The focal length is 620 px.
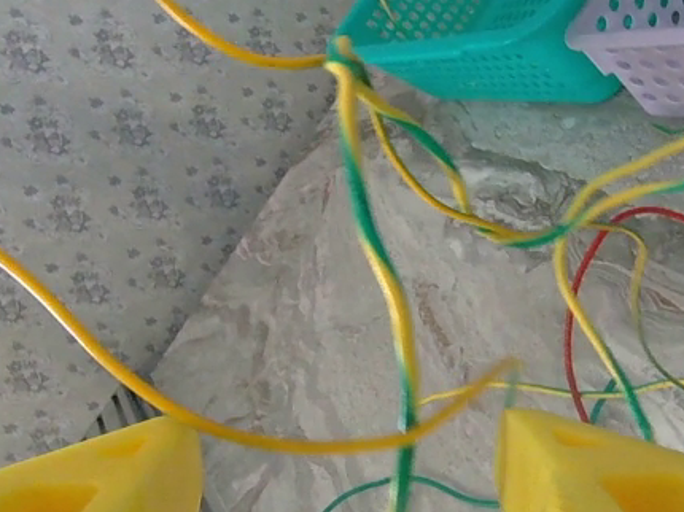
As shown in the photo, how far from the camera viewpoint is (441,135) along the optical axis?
0.524 m

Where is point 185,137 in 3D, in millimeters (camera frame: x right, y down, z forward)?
(-181, -138, 711)

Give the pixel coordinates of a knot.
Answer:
(339, 61)

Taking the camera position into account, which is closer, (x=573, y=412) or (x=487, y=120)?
(x=573, y=412)

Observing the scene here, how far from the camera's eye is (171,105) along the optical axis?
2.278ft

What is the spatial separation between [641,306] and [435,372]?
13.1 cm

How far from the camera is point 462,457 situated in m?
0.349

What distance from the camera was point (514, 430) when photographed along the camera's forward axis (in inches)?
3.44

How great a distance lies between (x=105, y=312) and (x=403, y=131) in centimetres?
39.9

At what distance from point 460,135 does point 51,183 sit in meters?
0.434

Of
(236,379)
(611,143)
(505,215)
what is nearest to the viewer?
(611,143)

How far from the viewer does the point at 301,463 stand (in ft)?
1.452

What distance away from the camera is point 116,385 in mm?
741

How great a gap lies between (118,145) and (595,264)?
52.6cm

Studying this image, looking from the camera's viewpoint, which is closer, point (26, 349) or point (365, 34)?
point (365, 34)

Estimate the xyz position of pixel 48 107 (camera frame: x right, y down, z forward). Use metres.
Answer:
(-0.307, -0.156, 0.635)

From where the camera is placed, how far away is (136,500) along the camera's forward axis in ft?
0.233

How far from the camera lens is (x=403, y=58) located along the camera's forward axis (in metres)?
0.415
